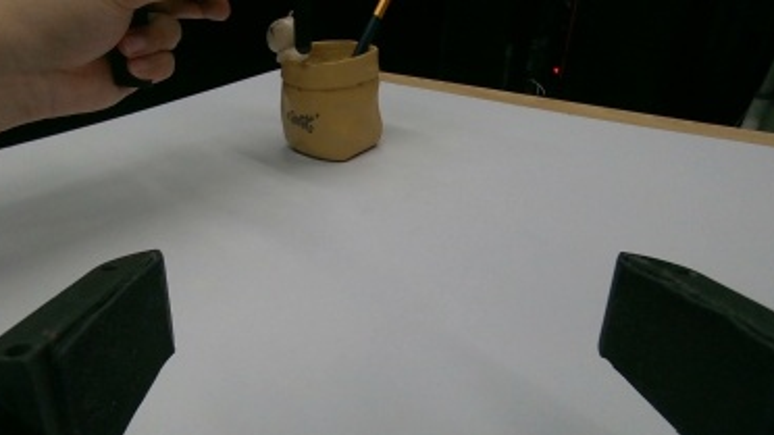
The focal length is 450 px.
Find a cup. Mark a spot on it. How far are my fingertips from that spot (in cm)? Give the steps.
Where the fingertips would meet: pixel (380, 276), depth ≈ 11.2 cm
Cup: pixel (331, 119), depth ≈ 34.2 cm
Ahead = object depth - fingertip depth = 34.2 - 11.2 = 23.0 cm
Right of the fingertips ≈ -1.8 cm
Down from the fingertips ≈ -10.5 cm
Straight-line distance = √(ahead² + right² + down²) = √(23.0² + (-1.8)² + (-10.5)²) = 25.3 cm
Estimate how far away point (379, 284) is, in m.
0.232
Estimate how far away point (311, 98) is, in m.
0.338
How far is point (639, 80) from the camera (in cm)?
141.3
